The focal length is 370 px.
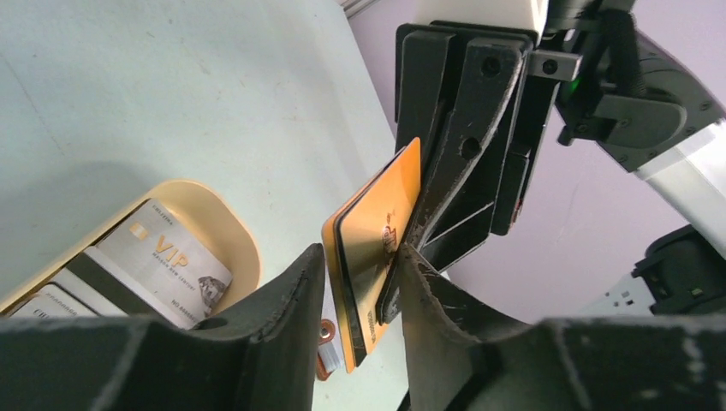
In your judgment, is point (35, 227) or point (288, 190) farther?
point (288, 190)

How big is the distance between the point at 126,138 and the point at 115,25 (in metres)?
0.103

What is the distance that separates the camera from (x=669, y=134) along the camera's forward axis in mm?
210

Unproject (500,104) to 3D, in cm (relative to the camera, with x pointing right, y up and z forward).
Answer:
(5.4, 4.1, 14.5)

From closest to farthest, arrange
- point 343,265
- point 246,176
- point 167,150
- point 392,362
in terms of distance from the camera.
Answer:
point 343,265 < point 167,150 < point 246,176 < point 392,362

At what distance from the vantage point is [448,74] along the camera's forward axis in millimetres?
156

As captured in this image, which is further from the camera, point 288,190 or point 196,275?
point 288,190

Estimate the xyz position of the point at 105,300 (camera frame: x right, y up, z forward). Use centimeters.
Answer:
(-15.1, -5.4, 21.2)

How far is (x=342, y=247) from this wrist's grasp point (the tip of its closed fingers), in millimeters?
33

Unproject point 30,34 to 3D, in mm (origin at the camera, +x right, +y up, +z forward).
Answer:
(-219, 113, 239)

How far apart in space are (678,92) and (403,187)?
0.603 ft

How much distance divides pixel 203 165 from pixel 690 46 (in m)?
0.794

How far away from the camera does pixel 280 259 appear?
0.371 m

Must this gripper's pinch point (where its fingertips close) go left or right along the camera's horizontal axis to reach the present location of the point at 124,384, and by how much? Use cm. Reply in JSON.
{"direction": "left", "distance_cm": 1.8}

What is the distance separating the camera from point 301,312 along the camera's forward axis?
0.088 meters

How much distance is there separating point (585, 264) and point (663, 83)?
0.647 metres

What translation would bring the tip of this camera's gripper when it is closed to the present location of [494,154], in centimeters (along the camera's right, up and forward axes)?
(6.2, 4.2, 2.1)

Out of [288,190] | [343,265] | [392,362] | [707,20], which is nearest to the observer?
[343,265]

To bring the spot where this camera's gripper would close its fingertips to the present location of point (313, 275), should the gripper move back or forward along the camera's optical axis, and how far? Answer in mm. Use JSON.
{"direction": "back", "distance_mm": 36}

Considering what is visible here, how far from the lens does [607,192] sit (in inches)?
28.30

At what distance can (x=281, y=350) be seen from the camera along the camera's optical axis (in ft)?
0.220

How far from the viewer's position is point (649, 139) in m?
0.214

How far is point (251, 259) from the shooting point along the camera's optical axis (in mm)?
296

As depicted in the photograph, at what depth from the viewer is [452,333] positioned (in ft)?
0.204

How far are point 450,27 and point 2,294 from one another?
0.254 metres

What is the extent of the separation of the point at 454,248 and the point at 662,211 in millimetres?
714

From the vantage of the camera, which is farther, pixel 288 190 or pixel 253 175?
pixel 288 190
